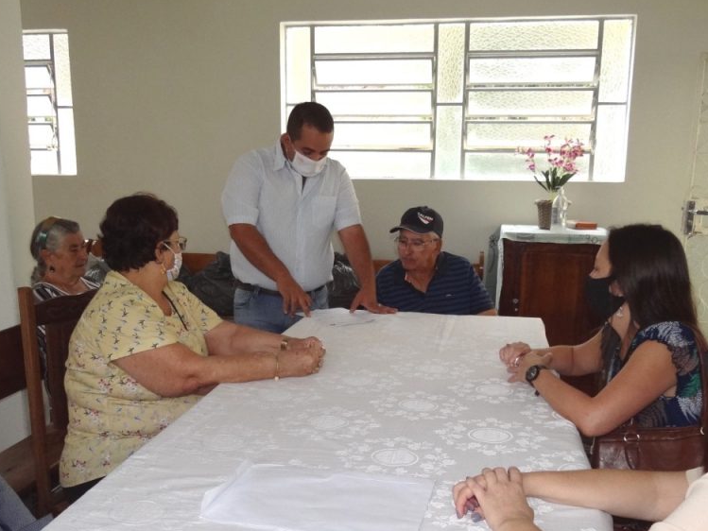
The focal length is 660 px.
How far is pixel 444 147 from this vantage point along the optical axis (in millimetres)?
5026

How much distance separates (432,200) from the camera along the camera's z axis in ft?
16.3

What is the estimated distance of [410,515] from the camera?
1009 mm

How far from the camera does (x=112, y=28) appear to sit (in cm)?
520

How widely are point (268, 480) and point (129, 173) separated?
467 cm

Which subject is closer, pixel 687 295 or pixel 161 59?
pixel 687 295

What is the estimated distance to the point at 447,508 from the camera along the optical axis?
1048mm

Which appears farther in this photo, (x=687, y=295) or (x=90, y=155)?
(x=90, y=155)

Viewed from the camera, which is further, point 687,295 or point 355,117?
point 355,117

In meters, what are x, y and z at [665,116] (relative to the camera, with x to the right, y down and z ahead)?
(2.14, -1.02, 4.59)

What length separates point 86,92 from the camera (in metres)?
5.30

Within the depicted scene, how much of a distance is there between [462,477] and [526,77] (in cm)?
421

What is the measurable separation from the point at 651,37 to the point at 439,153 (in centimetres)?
161

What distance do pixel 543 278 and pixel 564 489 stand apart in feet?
10.9

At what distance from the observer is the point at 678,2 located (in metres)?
4.47

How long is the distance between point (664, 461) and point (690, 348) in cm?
34

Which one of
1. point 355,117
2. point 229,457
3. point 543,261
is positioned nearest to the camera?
point 229,457

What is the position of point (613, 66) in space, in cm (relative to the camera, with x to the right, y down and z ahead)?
(184, -140, 474)

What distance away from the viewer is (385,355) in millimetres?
1960

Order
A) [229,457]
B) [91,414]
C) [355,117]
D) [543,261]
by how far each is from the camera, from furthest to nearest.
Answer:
[355,117] → [543,261] → [91,414] → [229,457]

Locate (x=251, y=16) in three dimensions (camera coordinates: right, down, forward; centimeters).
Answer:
(-76, -186, 500)

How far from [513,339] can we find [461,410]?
0.76 meters

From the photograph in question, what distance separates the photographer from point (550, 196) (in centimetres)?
462
